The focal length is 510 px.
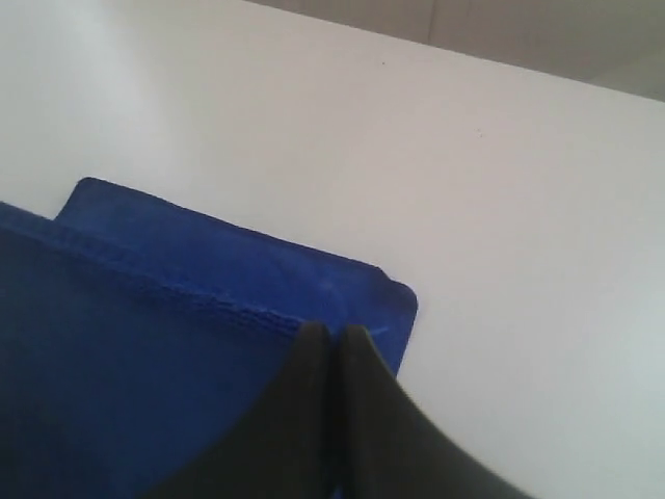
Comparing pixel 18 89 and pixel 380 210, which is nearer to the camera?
pixel 380 210

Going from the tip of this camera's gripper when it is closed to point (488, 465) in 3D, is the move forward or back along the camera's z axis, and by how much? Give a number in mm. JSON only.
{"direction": "forward", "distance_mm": 185}

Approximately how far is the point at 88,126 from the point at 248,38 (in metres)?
0.18

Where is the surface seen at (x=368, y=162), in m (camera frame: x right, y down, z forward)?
(0.031, -0.055, 0.433)

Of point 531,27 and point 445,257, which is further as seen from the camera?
point 531,27

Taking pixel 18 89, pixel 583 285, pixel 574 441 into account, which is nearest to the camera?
pixel 574 441

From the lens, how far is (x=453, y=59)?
1.625ft

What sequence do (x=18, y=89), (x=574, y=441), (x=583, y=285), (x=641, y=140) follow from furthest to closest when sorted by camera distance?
(x=18, y=89) → (x=641, y=140) → (x=583, y=285) → (x=574, y=441)

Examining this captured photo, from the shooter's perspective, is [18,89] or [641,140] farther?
[18,89]

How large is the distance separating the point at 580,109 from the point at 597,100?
0.02 metres

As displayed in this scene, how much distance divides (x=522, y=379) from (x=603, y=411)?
0.161 feet

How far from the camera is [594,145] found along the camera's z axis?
429mm

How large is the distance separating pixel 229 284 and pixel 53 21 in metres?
0.40

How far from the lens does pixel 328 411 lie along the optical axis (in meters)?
0.10

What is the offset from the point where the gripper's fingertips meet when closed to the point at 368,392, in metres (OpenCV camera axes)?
(0.007, -0.005, -0.035)

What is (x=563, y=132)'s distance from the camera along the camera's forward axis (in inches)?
17.26

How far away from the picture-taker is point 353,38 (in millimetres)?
519

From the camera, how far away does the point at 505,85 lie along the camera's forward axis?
471mm

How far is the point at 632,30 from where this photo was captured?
461 mm

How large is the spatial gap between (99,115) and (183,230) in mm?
164

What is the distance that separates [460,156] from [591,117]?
0.12 m

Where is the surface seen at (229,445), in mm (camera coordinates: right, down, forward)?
(-14, 30, 70)

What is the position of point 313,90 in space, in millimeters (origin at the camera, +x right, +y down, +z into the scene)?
(-17, -129, 483)

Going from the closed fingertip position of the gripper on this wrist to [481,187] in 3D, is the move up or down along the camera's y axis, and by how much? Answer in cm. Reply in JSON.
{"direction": "up", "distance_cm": 6.4}

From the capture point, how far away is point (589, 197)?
15.84 inches

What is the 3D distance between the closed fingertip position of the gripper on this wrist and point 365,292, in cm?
24.7

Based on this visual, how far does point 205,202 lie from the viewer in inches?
16.52
